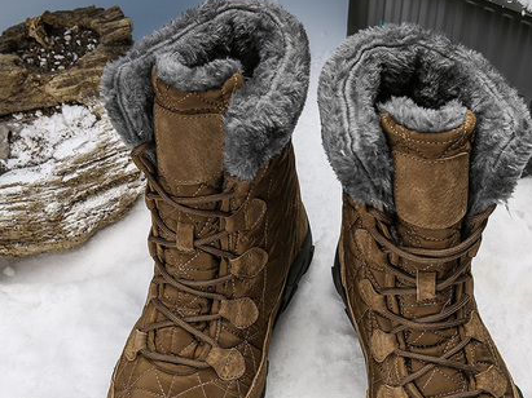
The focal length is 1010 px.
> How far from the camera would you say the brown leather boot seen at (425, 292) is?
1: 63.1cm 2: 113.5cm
1
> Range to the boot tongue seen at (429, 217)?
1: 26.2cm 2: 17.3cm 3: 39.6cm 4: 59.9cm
4
